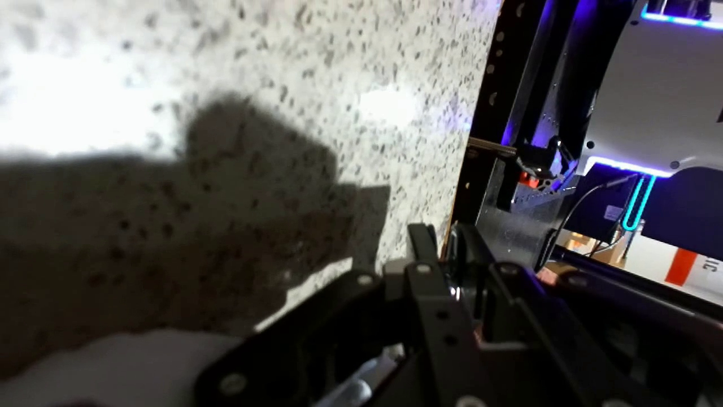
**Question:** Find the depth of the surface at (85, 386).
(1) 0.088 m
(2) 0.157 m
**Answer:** (1)

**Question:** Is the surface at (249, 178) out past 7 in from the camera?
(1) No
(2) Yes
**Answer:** (1)

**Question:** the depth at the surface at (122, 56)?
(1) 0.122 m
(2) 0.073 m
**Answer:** (2)

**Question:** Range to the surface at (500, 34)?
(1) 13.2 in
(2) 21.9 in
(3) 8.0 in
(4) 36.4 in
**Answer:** (1)

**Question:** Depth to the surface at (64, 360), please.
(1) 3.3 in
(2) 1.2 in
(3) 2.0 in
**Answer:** (1)

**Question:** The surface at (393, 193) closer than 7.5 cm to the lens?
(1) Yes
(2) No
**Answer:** (2)

